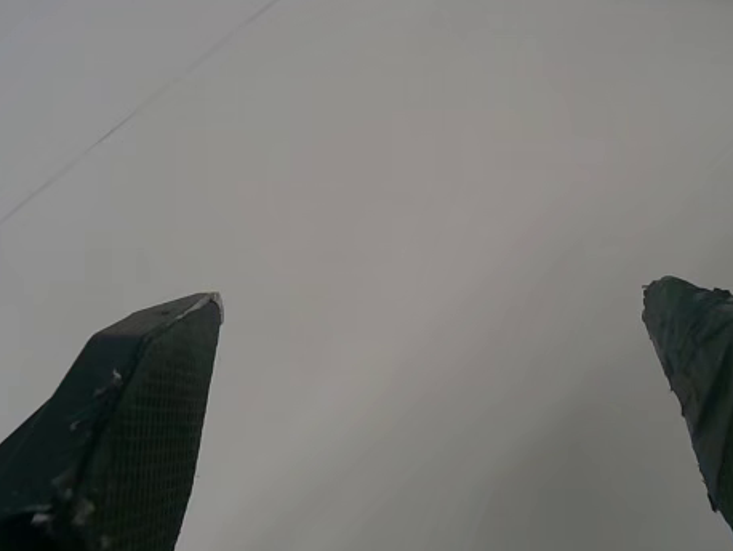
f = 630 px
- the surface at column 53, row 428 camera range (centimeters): 6
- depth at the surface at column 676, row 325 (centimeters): 9
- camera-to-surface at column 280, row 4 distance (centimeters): 32
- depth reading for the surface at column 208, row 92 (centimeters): 30
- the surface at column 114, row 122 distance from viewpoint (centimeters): 32
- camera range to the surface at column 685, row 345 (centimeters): 9
